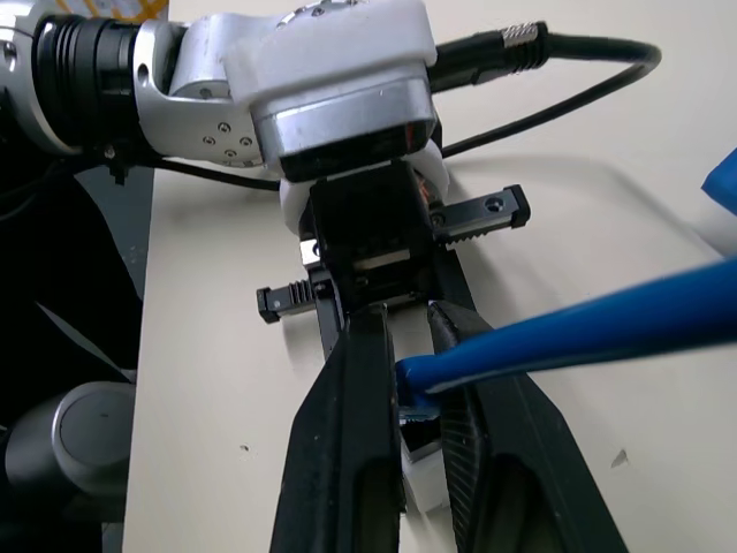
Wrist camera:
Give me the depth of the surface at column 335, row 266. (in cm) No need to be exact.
14 centimeters
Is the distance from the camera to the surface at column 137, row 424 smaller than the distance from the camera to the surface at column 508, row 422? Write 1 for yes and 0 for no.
0
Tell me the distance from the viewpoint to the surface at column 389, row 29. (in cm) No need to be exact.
9 centimeters
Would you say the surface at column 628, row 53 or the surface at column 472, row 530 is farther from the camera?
The surface at column 628, row 53
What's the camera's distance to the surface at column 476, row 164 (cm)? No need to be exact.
22 centimeters
